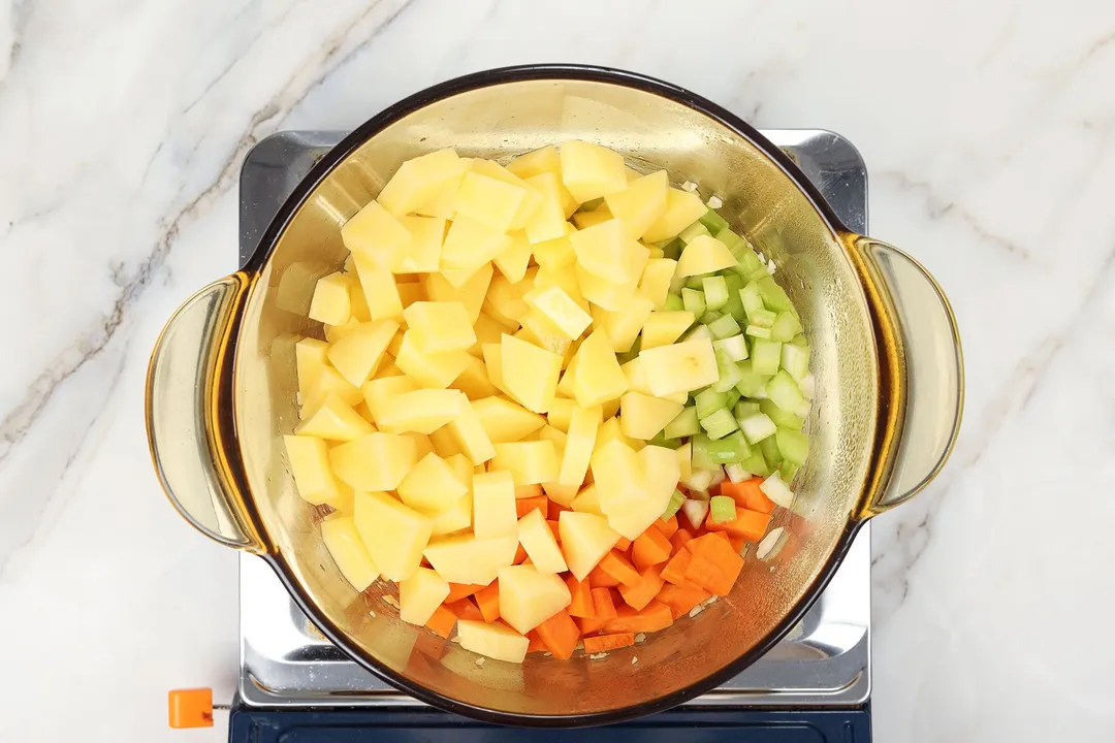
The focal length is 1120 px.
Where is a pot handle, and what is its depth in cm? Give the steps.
Pixel: (199, 416)
Edge pixels: (193, 295), (206, 536)
Size in pixels = sqrt((206 - 193)**2 + (536 - 295)**2) = 241 px
Physical size ~ 8.9 cm
Distance = focal length * physical size / size in pixels = 1120 * 8.9 / 241 = 41.4 cm
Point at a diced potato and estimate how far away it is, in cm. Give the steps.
Pixel: (471, 557)
Edge pixels: (427, 559), (514, 555)
Size in pixels = sqrt((514 - 427)**2 + (559 - 555)**2) = 87 px
Physical size ~ 3.4 cm
Distance = focal length * physical size / size in pixels = 1120 * 3.4 / 87 = 43.8 cm
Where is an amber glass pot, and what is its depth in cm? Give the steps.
Pixel: (503, 122)
Edge pixels: (147, 411), (960, 361)
Size in pixels = sqrt((960 - 147)**2 + (411 - 361)**2) = 815 px
Physical size ~ 31.5 cm
Distance = focal length * physical size / size in pixels = 1120 * 31.5 / 815 = 43.3 cm
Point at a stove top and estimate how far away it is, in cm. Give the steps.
Pixel: (340, 682)
Edge pixels: (242, 557), (866, 530)
Size in pixels = sqrt((866 - 242)**2 + (557 - 530)**2) = 625 px
Physical size ~ 27.9 cm
Distance = focal length * physical size / size in pixels = 1120 * 27.9 / 625 = 50.0 cm
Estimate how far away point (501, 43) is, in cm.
53.2
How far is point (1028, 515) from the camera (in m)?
0.543
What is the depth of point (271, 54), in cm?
53.4
